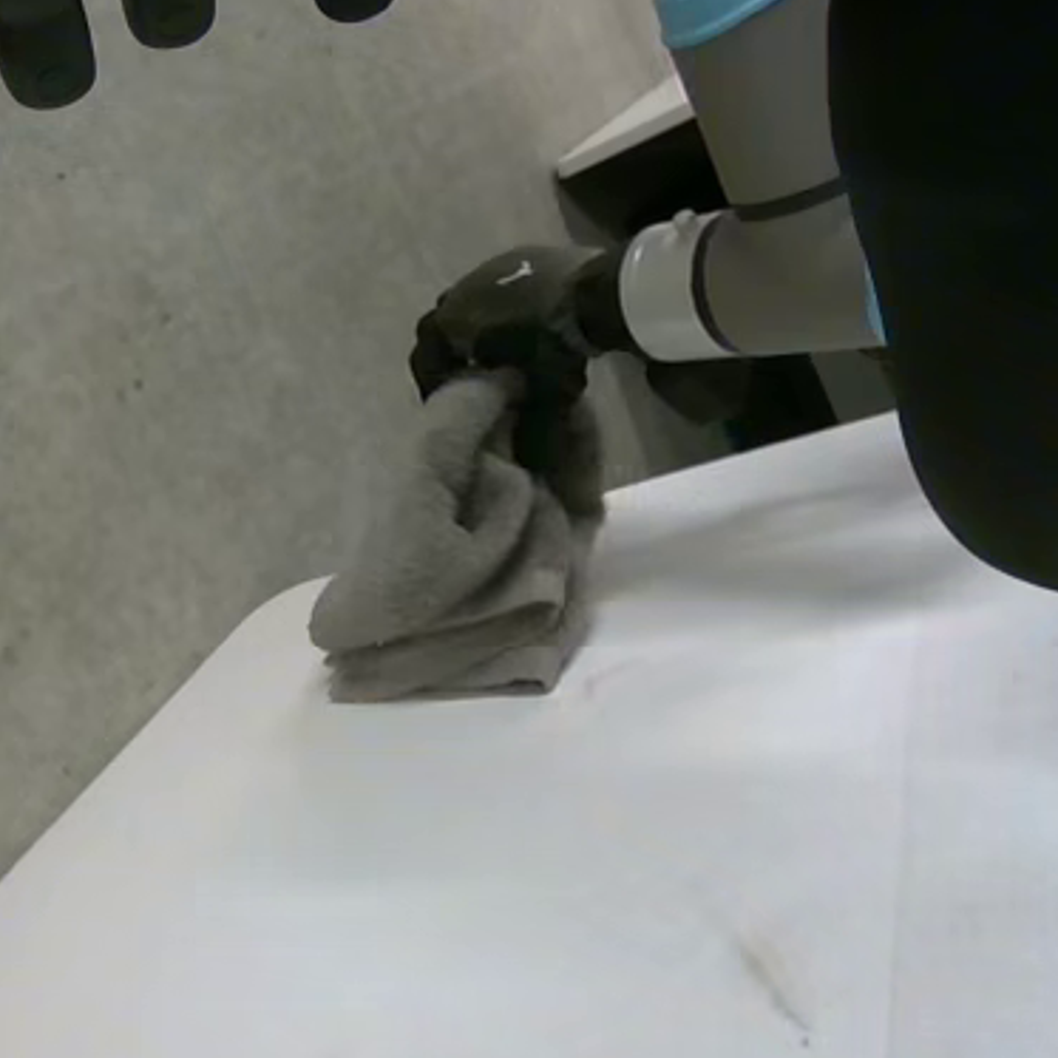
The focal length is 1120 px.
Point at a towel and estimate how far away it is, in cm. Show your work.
Pixel: (455, 597)
Endpoints: (411, 695), (556, 403)
Size in pixels = sqrt((556 - 411)^2 + (695 - 403)^2) = 326 px
Actual size ≈ 18.3 cm
Depth = focal length * actual size / size in pixels = 1120 * 18.3 / 326 = 62.9 cm
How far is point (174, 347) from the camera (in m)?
0.952
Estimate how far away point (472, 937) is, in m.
0.421
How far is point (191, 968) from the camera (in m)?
0.494
